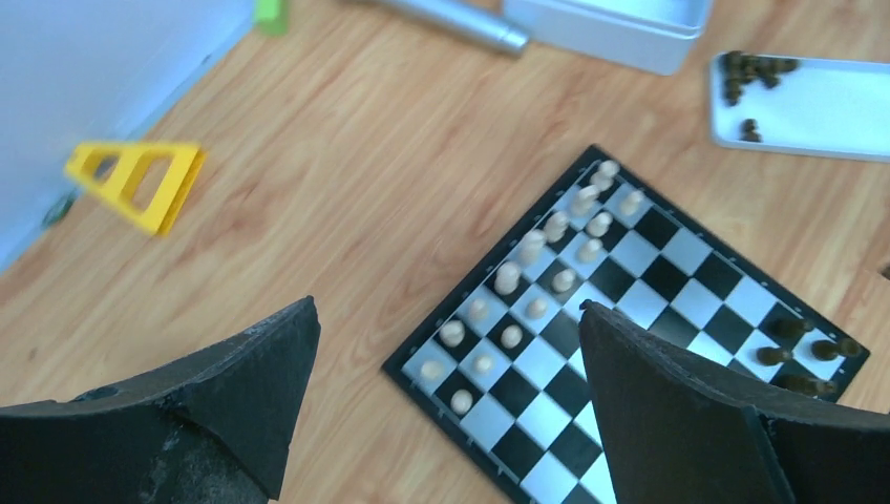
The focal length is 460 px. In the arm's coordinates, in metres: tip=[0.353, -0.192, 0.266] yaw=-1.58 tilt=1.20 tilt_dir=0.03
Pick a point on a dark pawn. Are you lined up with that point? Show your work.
Dark pawn: pixel (770, 356)
Spot straight below the gripper: (474, 362)
Offset right in the image ≈ 0.236 m
Offset up in the image ≈ 0.005 m
Image right, in the arm's axes = (cos(yaw), sin(yaw)) = (cos(-1.58), sin(-1.58)) = (-0.009, -1.000)
Image up, in the arm's axes = (-sin(yaw), cos(yaw)) = (1.000, -0.009)
Move = offset right × image right + offset up × image up = 0.236 × (-0.009, -1.000) + 0.005 × (1.000, -0.009) = (0.003, -0.236) m
Target = tip + move = (0.353, -0.192) + (0.003, -0.236) = (0.356, -0.428) m
Distance to move = √(0.003² + (-0.236)²) = 0.236 m
Lined up (within 0.02 m)? 0.236 ≥ 0.02, so no
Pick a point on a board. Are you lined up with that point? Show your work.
Board: pixel (669, 275)
Spot straight below the gripper: (474, 362)
Offset right in the image ≈ 0.166 m
Offset up in the image ≈ 0.074 m
Image right, in the arm's axes = (cos(yaw), sin(yaw)) = (cos(-1.58), sin(-1.58)) = (-0.009, -1.000)
Image up, in the arm's axes = (-sin(yaw), cos(yaw)) = (1.000, -0.009)
Move = offset right × image right + offset up × image up = 0.166 × (-0.009, -1.000) + 0.074 × (1.000, -0.009) = (0.073, -0.167) m
Target = tip + move = (0.353, -0.192) + (0.073, -0.167) = (0.426, -0.359) m
Distance to move = √(0.073² + (-0.167)²) = 0.182 m
Lined up (within 0.02 m)? 0.182 ≥ 0.02, so no
